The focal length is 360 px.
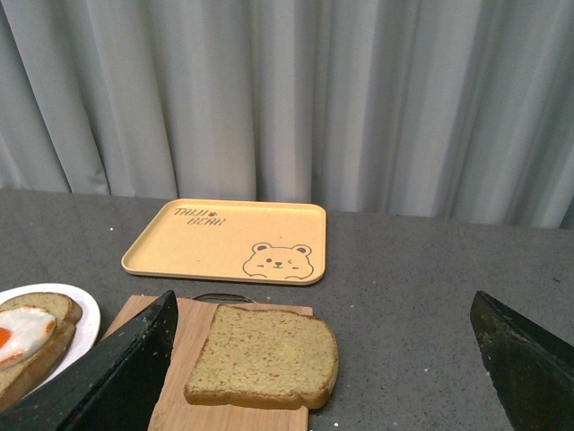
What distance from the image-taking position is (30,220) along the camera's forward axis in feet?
2.221

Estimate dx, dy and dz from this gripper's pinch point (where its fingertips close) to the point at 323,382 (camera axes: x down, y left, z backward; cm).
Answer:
(13.6, -2.7, -24.5)

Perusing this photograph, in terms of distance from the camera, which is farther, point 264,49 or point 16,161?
point 16,161

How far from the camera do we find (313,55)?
597 mm

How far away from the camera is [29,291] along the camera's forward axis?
458 mm

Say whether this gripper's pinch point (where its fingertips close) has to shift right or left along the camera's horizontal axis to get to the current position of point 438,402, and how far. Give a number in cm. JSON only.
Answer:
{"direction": "right", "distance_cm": 14.5}

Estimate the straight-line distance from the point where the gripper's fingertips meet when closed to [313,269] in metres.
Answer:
0.447

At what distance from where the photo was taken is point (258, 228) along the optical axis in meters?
0.644

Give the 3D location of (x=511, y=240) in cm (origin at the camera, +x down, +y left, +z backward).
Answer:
(3.5, -39.4, -62.3)

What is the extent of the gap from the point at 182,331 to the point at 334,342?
0.584 ft

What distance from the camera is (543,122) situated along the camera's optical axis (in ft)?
1.954

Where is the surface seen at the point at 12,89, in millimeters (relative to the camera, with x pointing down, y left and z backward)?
(-239, 503, -647)

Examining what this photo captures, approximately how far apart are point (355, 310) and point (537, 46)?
48.1cm

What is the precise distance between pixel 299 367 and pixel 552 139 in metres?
0.589

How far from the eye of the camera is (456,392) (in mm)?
370

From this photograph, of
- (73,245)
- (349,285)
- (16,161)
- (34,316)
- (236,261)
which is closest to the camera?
(34,316)

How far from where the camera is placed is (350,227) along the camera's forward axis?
659 mm

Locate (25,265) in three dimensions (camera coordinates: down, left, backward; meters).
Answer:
(0.072, 0.416, -0.562)

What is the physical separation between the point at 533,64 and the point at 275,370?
0.583m

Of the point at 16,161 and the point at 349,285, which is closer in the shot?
the point at 349,285

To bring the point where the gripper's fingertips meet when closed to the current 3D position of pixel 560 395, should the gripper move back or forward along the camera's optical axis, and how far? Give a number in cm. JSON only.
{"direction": "back", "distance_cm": 3.0}

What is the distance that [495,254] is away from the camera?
0.585m

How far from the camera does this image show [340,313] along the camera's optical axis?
46.8cm

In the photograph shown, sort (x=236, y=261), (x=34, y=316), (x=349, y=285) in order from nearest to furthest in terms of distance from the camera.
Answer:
(x=34, y=316)
(x=349, y=285)
(x=236, y=261)

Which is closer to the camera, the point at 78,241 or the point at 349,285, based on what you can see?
the point at 349,285

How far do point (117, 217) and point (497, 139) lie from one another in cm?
71.1

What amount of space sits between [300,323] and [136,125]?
47.1 cm
